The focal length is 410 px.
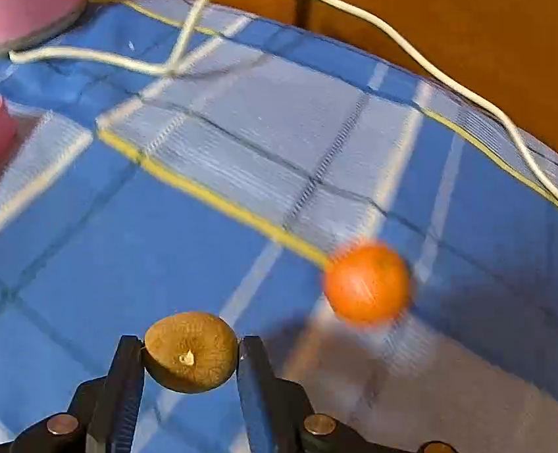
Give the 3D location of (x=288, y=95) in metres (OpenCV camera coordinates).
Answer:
(0.009, -0.094, 0.281)

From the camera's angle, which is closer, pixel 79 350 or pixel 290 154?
pixel 79 350

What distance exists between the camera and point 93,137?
22.5cm

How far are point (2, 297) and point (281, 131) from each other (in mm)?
192

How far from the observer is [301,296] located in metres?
0.20

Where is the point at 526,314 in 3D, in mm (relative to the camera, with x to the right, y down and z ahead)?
(152, 49, 207)

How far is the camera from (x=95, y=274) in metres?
0.18

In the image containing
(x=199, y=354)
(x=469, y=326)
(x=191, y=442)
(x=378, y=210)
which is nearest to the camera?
(x=199, y=354)

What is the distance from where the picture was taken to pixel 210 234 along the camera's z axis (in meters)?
0.21

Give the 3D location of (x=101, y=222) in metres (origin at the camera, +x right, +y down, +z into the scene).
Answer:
(-0.093, -0.002, 0.199)

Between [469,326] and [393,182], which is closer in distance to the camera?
[469,326]

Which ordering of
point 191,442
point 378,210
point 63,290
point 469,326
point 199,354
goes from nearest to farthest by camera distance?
point 199,354
point 191,442
point 63,290
point 469,326
point 378,210

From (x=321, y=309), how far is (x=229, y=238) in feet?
0.19

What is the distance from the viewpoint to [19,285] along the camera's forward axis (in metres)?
0.17

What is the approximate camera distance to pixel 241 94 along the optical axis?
273 mm

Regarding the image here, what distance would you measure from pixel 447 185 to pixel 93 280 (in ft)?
0.72

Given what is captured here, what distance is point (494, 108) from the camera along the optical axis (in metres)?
0.28

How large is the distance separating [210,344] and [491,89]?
0.34 m

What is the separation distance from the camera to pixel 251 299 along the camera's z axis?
19.1cm

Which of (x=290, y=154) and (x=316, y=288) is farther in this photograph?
(x=290, y=154)

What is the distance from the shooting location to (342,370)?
7.03 inches

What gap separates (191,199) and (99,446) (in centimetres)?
16.5

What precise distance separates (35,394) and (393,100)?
0.974 feet
